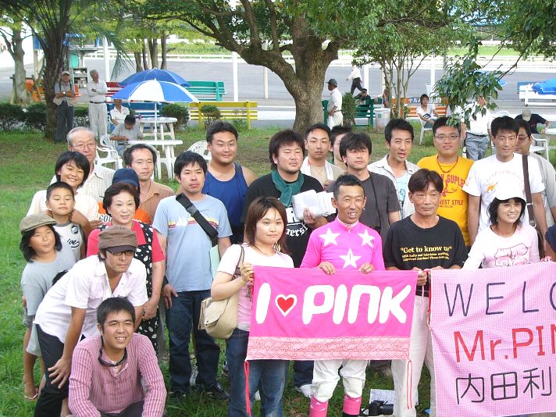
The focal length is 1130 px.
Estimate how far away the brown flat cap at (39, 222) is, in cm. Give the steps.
Opposite edges: (19, 229), (54, 219)
Physical size ≈ 24.4 cm
Size in the image = √((54 − 19)² + (229 − 219)²) = 36 px
Distance = focal length × physical size / size in the image = 1130 × 24.4 / 36 = 765.9 cm
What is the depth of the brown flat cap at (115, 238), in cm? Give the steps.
Opposite edges: (98, 238), (137, 239)
Physical size ≈ 20.7 cm
Size in the image = √((137 − 98)² + (239 − 238)²) = 39 px
Distance = focal length × physical size / size in the image = 1130 × 20.7 / 39 = 599.8 cm
